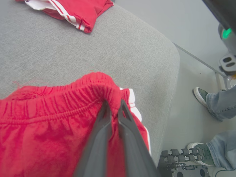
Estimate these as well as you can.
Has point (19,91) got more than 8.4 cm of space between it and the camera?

yep

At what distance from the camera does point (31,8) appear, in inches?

9.8 in

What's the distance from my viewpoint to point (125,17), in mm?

376 mm

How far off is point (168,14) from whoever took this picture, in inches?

33.1 in

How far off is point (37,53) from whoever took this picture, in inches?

7.5 in

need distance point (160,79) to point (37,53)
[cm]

24.9 cm

